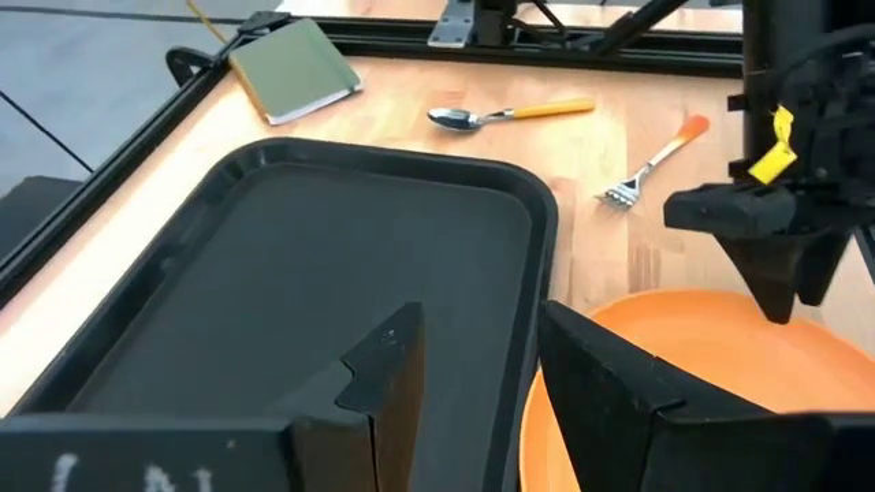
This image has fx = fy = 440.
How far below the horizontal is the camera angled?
52°.
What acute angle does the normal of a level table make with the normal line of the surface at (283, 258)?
1°.
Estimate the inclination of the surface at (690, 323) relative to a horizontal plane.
45°.
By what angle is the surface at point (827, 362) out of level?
78°.
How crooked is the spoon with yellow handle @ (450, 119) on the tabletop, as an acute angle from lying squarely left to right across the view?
5°.
